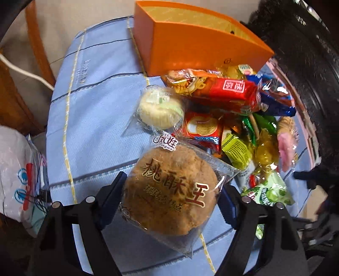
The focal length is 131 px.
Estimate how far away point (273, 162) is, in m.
0.16
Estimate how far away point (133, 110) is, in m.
0.19
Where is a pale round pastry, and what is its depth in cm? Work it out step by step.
Pixel: (160, 111)
Endpoints: (139, 102), (184, 114)
Size in pixels = sqrt((184 - 139)^2 + (114 - 102)^2) = 47 px
Real size: about 6.0 cm
Depth = focal length * real size / size in pixels = 131 * 6.0 / 47 = 16.7 cm
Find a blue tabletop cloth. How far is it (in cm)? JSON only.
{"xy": [95, 105], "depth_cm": 18.4}
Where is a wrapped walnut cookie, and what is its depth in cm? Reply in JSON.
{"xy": [169, 191], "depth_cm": 8.8}
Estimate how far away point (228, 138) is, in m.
0.18
